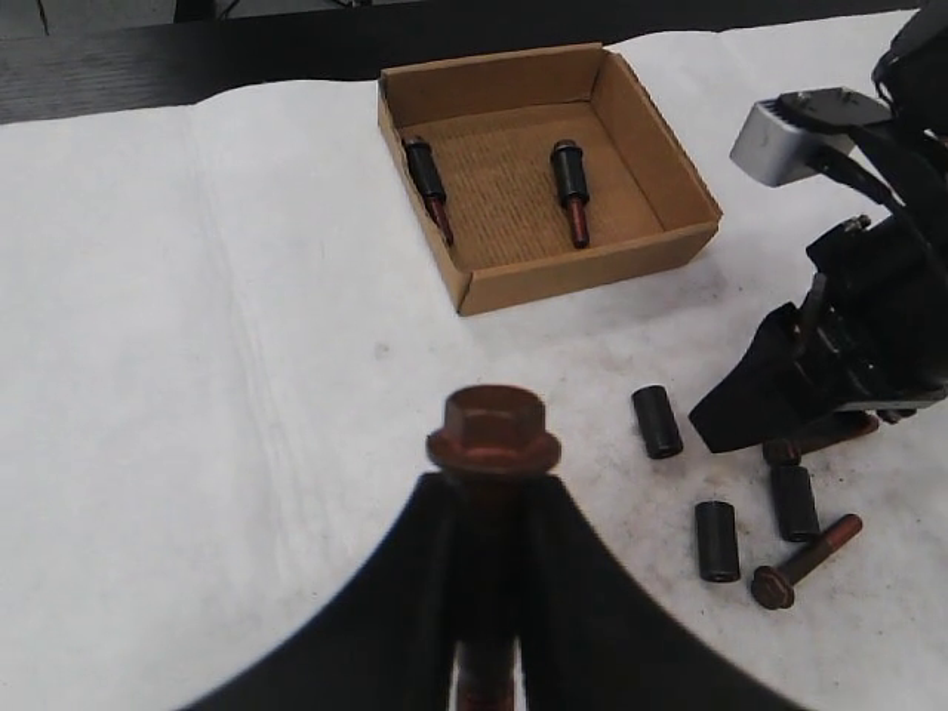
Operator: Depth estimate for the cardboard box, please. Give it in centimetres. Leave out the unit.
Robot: 45.4
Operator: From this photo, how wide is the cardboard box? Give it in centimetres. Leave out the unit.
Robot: 16.6
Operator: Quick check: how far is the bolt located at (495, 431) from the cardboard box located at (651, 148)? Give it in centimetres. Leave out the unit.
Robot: 38.5
